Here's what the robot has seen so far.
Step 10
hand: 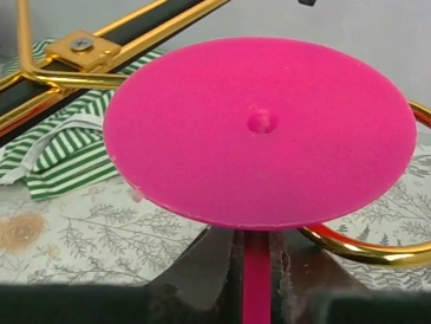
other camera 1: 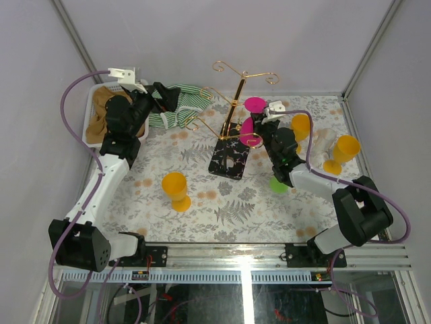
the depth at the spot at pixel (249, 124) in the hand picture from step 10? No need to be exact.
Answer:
4 in
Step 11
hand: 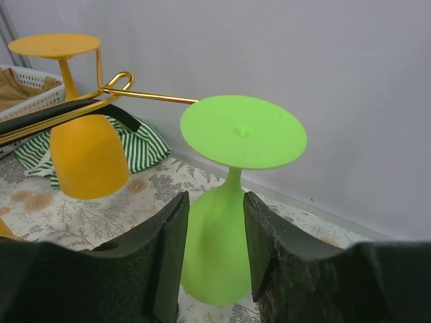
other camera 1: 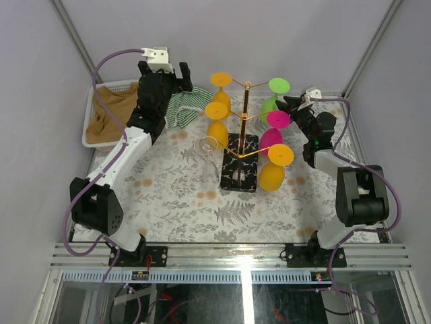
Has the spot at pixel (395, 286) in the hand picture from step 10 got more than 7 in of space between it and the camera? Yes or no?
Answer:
yes
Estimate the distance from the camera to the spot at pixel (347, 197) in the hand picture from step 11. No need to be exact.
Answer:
18 in
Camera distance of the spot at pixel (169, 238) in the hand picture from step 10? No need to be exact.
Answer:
17 in
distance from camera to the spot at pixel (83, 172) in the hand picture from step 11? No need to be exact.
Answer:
11 in
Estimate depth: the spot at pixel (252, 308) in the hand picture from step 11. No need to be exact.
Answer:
14 in
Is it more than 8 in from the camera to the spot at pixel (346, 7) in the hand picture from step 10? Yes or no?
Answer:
yes
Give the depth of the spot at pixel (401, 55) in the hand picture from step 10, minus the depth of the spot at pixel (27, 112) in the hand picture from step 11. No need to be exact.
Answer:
-3 in
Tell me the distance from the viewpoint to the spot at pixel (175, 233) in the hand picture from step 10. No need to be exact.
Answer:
18 in
